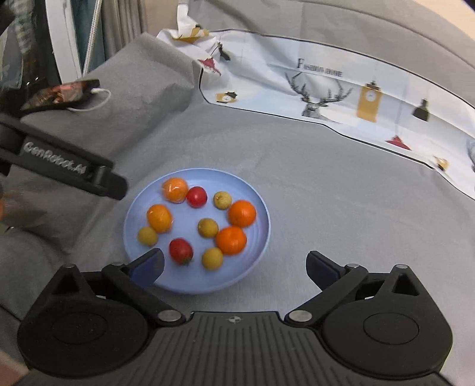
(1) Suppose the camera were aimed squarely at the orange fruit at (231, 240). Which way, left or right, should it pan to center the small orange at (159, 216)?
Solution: Left
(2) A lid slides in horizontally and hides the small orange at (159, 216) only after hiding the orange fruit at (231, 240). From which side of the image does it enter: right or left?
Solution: Right
